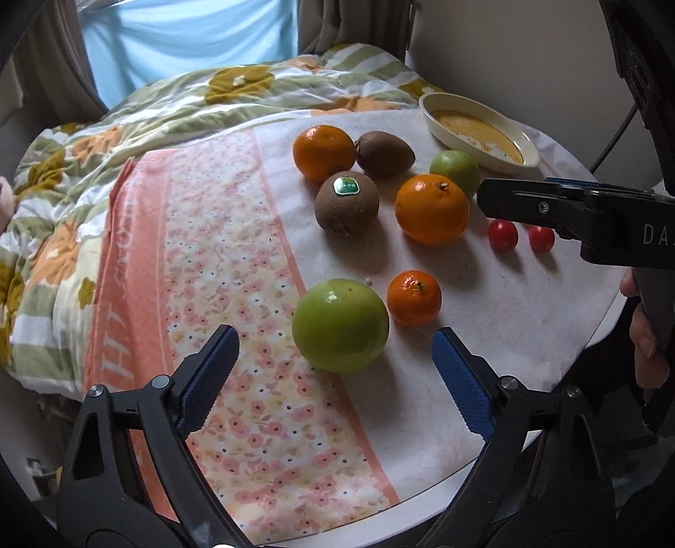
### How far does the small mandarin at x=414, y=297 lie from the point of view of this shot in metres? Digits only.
0.149

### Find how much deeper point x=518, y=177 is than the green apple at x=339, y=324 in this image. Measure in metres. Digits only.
0.162

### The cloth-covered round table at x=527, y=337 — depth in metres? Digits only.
0.162

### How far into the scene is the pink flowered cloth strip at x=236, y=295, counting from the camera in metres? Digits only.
0.172

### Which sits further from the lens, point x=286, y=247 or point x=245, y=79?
point x=245, y=79

